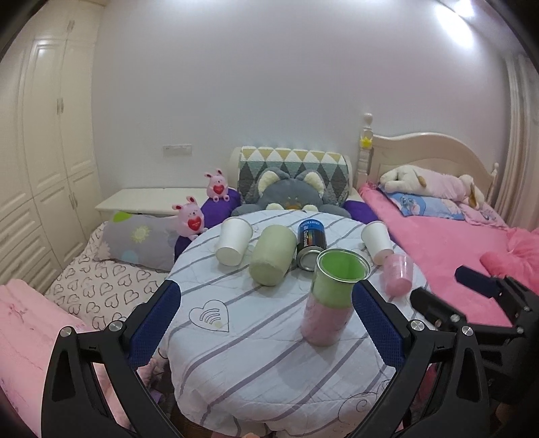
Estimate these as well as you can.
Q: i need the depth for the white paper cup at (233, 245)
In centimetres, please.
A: 38.6 centimetres
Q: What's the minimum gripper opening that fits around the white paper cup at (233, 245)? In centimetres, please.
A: 6.1 centimetres
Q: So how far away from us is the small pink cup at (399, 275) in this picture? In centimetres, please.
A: 30.5 centimetres
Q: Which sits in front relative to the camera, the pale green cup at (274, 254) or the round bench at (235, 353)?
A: The round bench
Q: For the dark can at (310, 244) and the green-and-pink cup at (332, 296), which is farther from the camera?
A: The dark can
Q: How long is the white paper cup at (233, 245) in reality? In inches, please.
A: 4.0 inches
